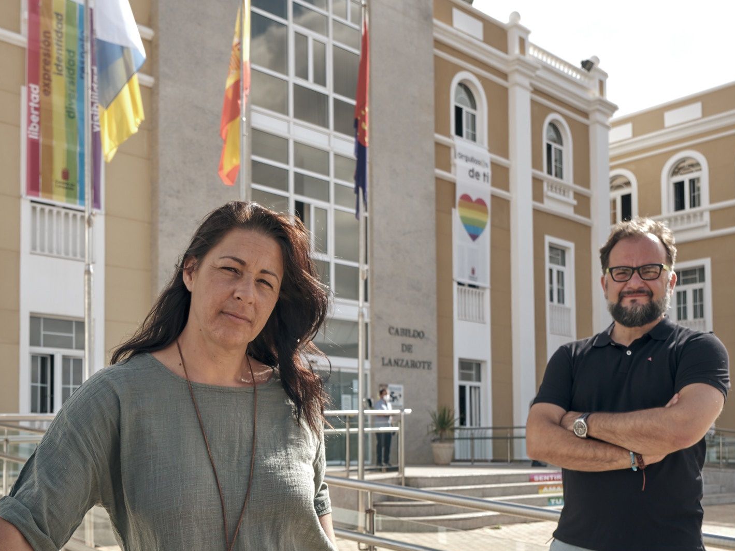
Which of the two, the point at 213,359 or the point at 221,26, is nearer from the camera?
the point at 213,359

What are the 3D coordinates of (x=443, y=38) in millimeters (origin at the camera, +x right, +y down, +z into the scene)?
(1988, -6339, 25598)

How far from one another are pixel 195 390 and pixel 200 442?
11 centimetres

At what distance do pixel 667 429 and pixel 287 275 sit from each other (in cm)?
139

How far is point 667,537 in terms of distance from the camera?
2.82 metres

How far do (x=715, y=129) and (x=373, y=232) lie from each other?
16.2 m

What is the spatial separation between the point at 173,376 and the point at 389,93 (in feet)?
72.5

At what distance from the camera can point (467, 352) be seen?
2481cm

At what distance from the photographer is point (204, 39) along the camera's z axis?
1875cm

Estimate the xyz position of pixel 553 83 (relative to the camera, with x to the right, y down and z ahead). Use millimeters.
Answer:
(5556, -5761, 29034)

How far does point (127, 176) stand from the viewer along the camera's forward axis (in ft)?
56.8

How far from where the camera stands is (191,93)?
18.3 meters

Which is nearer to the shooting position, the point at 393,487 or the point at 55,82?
the point at 393,487

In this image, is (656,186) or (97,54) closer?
(97,54)

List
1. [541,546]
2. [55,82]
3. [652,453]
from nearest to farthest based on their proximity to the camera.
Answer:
[652,453] < [541,546] < [55,82]

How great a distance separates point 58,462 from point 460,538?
332 centimetres

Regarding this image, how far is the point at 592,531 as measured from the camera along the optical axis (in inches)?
114

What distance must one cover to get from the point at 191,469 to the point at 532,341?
83.3ft

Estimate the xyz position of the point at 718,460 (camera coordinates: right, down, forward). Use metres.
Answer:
(8.52, 4.54, 23.65)

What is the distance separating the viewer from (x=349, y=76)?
76.1ft

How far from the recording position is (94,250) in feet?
55.4

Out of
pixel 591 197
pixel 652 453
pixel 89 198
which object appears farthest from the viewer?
pixel 591 197

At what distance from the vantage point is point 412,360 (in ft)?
74.9
